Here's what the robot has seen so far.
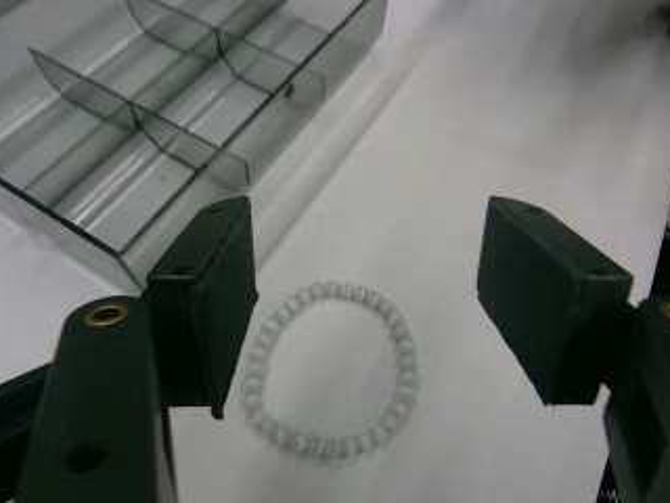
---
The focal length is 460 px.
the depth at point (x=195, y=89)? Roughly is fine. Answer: approximately 23 cm
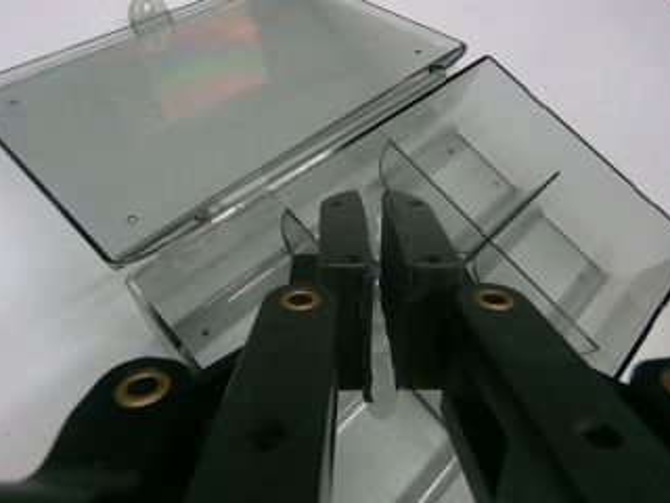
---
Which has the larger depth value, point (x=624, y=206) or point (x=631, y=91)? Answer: point (x=631, y=91)
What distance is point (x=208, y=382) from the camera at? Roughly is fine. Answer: approximately 7 cm
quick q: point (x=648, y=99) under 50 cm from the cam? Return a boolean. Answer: true
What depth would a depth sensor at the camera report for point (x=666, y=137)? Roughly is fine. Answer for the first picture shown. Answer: approximately 24 cm
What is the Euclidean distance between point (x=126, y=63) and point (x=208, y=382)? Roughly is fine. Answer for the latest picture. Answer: approximately 19 cm
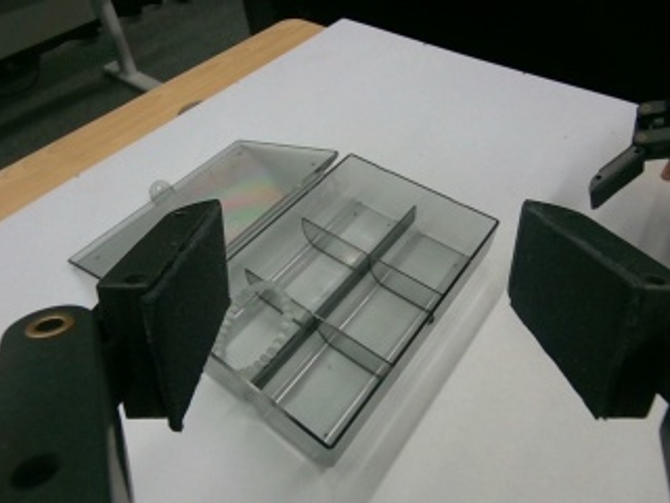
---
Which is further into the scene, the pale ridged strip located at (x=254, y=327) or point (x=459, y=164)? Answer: point (x=459, y=164)
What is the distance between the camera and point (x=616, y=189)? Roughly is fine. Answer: approximately 29 cm
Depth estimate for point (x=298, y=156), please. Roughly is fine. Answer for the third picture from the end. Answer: approximately 22 cm
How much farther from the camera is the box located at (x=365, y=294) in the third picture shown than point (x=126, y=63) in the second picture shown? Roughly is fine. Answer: 10 cm
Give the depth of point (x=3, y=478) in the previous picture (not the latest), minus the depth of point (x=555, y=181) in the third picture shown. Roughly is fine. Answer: -25 cm
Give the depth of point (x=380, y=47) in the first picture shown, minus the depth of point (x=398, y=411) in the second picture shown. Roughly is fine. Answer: 9 cm
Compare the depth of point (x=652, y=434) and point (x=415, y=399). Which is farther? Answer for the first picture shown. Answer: point (x=415, y=399)
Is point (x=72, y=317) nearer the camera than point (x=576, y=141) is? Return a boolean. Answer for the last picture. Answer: true
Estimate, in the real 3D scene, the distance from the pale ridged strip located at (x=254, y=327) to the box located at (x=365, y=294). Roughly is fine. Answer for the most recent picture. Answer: approximately 8 cm
